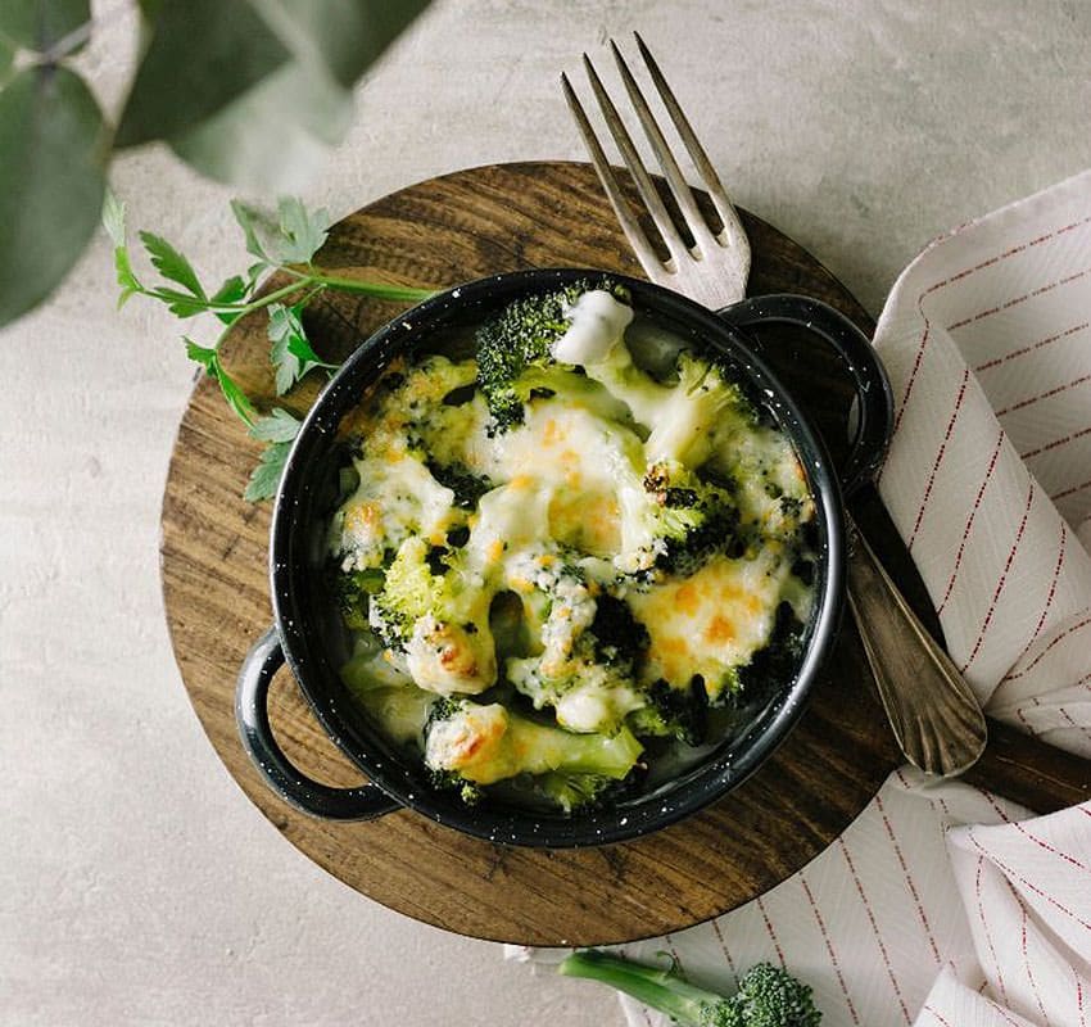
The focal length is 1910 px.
> What's the z-distance of the point at (738, 428) from the camera? Reply in plain English.
The distance from the camera to the point at (738, 428) comes out to 0.458 m.
> For the log: distance between the parsley sprig at (241, 297) and the round wooden board at (412, 844)? Reply in plain English.
Measured point to point, the parsley sprig at (241, 297) and the round wooden board at (412, 844) are 0.147 m apart.
> Depth to the broccoli gratin, please. Reply in plain English.
Seen from the camera, the broccoli gratin lies at a depth of 0.453 m.
> Measure the straight-line distance from the silver fork at (715, 285) to the broccoli gratin at (567, 552). Reply in plain English.
Measured in 3D, the distance from the silver fork at (715, 285) to the broccoli gratin at (567, 552) is 0.080 m.
> Depth estimate for the broccoli floret at (517, 747), please. Reply in plain English.
From where the picture was taken, the broccoli floret at (517, 747) is about 0.459 m away.
